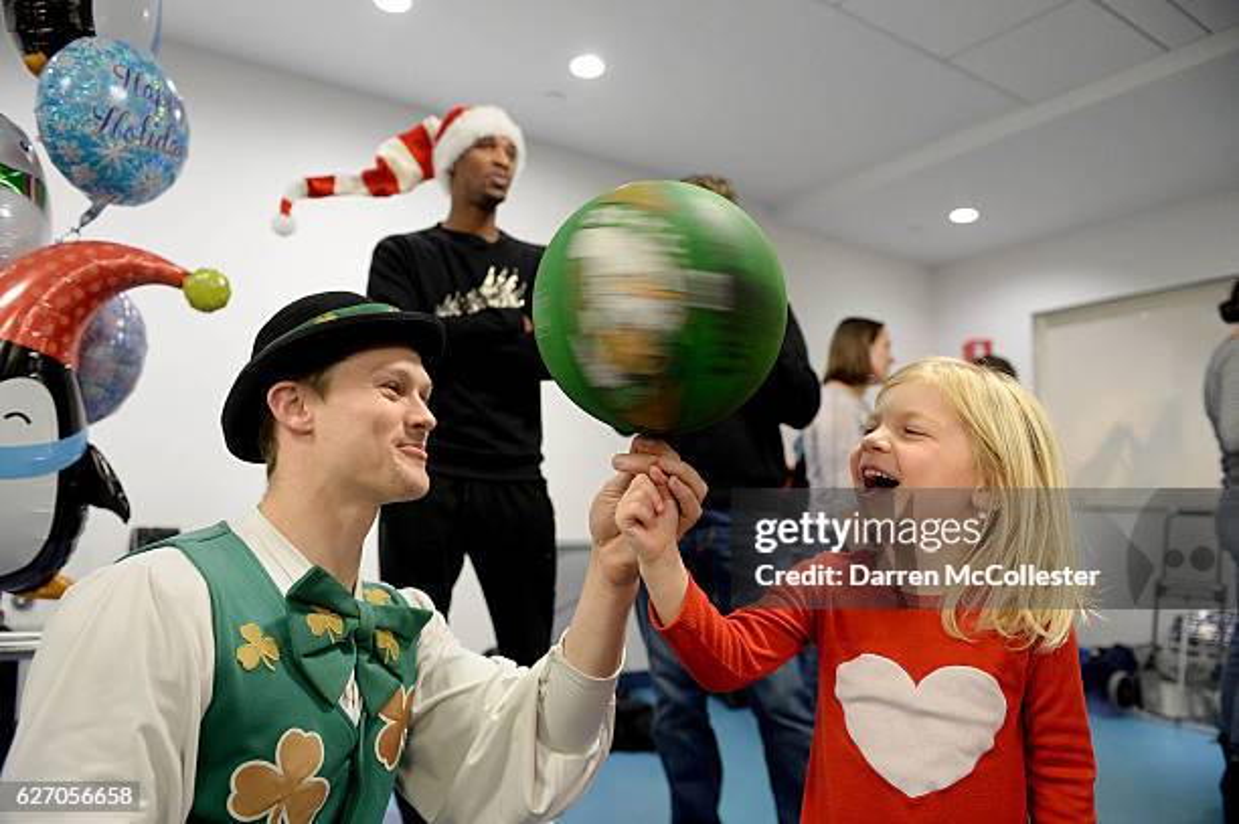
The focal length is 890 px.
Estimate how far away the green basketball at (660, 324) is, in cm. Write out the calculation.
Endpoints: (532, 308), (788, 308)
Real span ≈ 25.0 cm
Span in pixels = 788 − 532 = 256 px
Depth = focal length × real span / span in pixels = 890 × 25.0 / 256 = 86.9 cm
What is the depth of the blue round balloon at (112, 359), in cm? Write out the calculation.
Endpoints: (129, 295), (92, 424)
Real span ≈ 28.1 cm
Span in pixels = √((129 − 92)² + (424 − 295)²) = 134 px
Depth = focal length × real span / span in pixels = 890 × 28.1 / 134 = 186.6 cm
